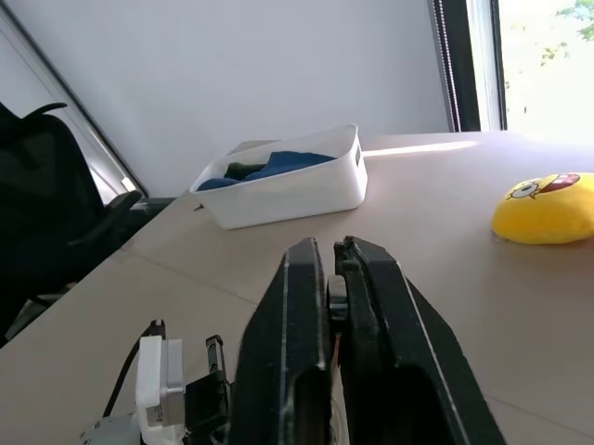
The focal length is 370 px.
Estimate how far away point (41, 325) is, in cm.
60.2
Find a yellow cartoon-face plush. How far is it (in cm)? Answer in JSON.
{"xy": [547, 209], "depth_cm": 31.6}
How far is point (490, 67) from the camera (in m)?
0.659
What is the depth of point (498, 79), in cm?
68.8
